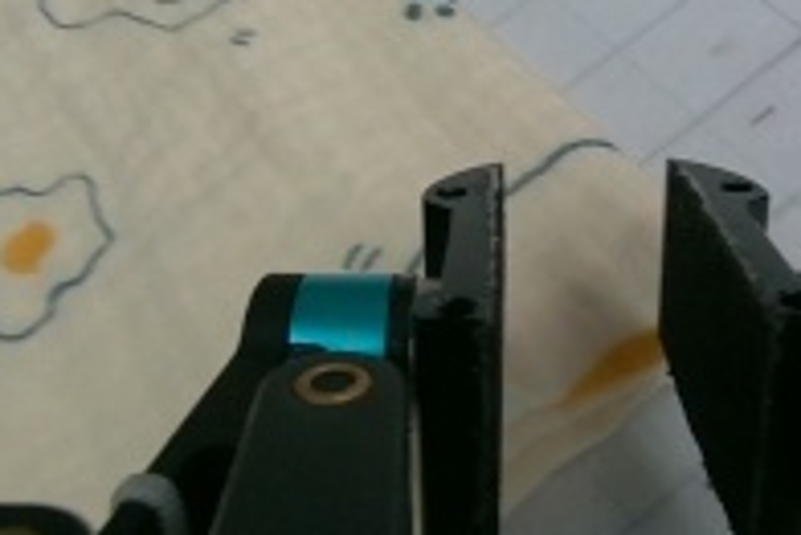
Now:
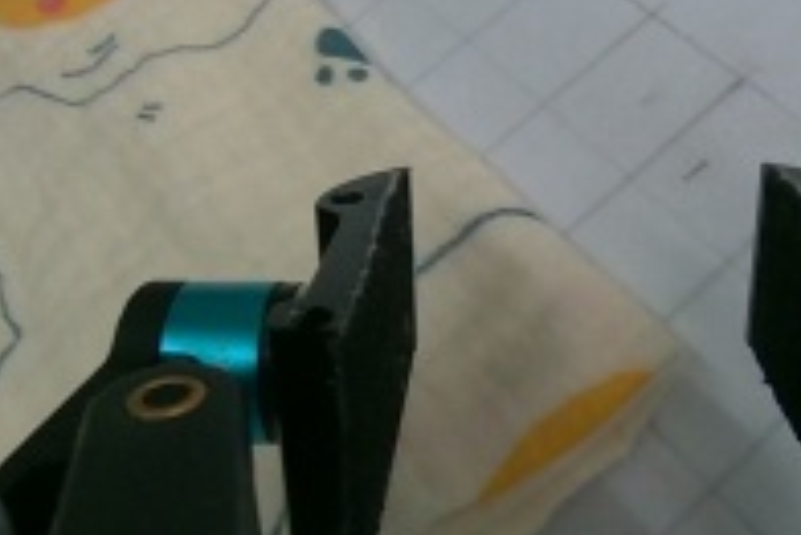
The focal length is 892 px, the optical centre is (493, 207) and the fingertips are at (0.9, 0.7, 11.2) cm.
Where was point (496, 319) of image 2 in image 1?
[580, 245]
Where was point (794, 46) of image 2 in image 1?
out of view
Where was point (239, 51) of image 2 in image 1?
out of view
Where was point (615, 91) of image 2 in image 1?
[686, 40]
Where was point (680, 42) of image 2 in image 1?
out of view
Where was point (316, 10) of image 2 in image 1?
out of view
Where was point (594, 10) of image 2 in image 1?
out of view
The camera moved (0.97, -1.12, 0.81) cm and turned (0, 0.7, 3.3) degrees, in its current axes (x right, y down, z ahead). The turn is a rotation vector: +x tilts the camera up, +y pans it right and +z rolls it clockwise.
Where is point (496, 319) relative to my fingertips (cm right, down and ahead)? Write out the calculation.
In image 1: (580, 245)
Lens distortion: small
Corrected for the turn = (580, 245) rotated by (0, -0.7, -3.3) degrees = (571, 240)
Shift in y = 240 − 319 = -79 px
Pixels from centre = 240 − 207 = 33 px
Depth = (focal length × move down − pixels from centre × move ahead) / shift = (892 × (-1.12) − 33 × 0.81) / (-79) = (-999.04 − 26.73) / (-79) = -1025.77 / (-79) = 13.0 cm
Right of the camera = (x − centre x) × depth / focal length = (496 − 493) × 13.0 / 892 = 0.0 cm
Down from the camera = (y − centre y) × depth / focal length = (319 − 207) × 13.0 / 892 = 1.6 cm
Offset = (right, down, depth) − fingertips = (0.0, 1.6, 13.0) − (0.9, 0.7, 11.2) = (-0.9, 0.9, 1.8) cm
If I closed now, would that point be between the fingertips? maybe
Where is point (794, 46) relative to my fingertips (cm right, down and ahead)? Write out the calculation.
In image 1: out of view, so can't triangulate
Depth ≈ 13.7 cm
Right of the camera = (x − centre x) × depth / focal length = (794 − 493) × 13.7 / 892 = 4.6 cm
Down from the camera = (y − centre y) × depth / focal length = (46 − 207) × 13.7 / 892 = -2.5 cm
Offset = (right, down, depth) − fingertips = (4.6, -2.5, 13.7) − (0.9, 0.7, 11.2) = (3.7, -3.2, 2.5) cm
If I closed now, would that point be between the fingertips? no
